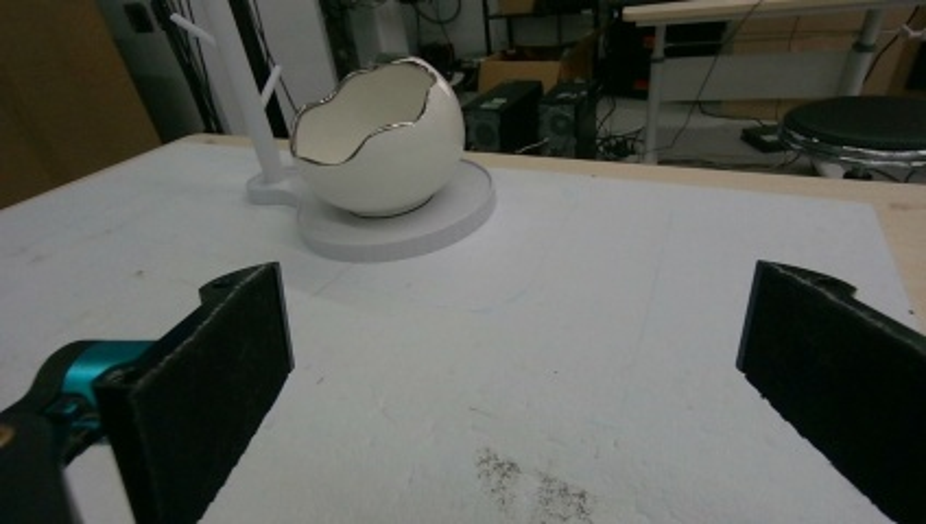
How far does the camera sit from the white eggshell-shaped bowl at (x=376, y=138)?

The camera's distance to the white eggshell-shaped bowl at (x=376, y=138) comes out to 0.307 metres.

For the white eggshell-shaped bowl at (x=376, y=138), is its width over 0.08 metres? Return a boolean.

True

